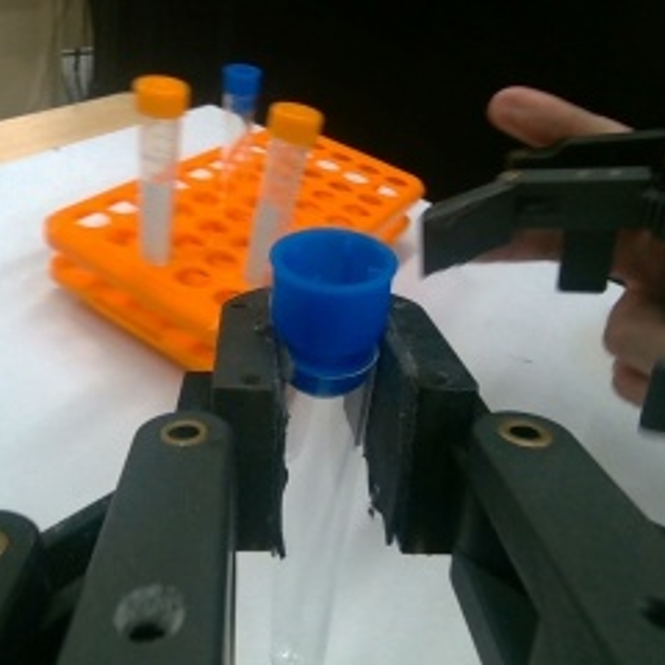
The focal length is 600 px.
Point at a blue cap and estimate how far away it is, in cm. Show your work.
Location: (333, 267)
Endpoints: (335, 228), (335, 394)
Span in the image = 394 - 228 = 166 px
Physical span ≈ 2.6 cm
Distance from the camera = focal length × physical span / span in the image = 600 × 2.6 / 166 = 9.4 cm
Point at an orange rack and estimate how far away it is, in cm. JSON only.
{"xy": [162, 300], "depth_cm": 27.4}
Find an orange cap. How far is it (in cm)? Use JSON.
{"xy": [162, 90], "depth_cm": 23.9}
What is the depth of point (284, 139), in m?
0.25
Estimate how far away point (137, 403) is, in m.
0.28
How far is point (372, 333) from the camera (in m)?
0.09
